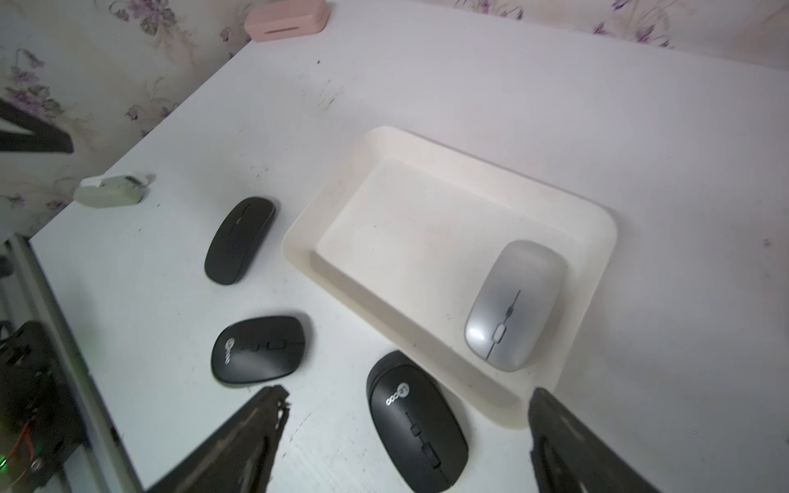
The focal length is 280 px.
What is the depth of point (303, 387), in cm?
26.5
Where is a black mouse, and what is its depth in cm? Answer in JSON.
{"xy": [420, 434], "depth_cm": 21.1}
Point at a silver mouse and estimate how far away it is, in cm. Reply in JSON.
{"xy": [519, 293], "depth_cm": 24.3}
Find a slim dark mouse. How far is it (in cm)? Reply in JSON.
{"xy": [242, 231], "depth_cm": 33.6}
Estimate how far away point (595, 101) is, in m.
0.337
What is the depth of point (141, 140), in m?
0.507
